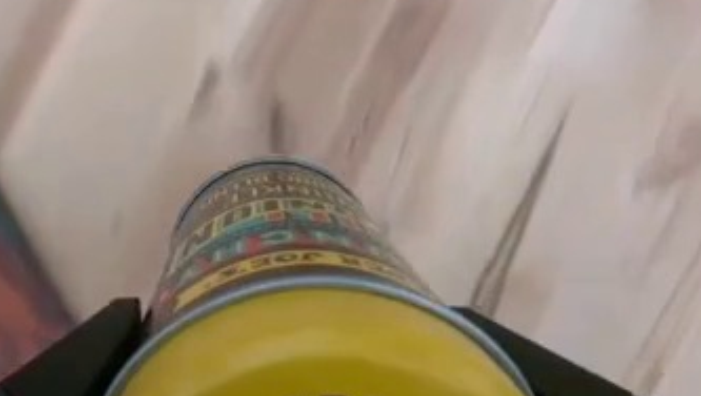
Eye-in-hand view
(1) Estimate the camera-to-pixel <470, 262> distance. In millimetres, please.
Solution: 227 millimeters
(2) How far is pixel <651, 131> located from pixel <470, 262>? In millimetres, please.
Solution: 73 millimeters
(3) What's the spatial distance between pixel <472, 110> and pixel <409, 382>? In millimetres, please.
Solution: 172 millimeters
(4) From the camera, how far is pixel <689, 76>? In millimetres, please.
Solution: 244 millimeters
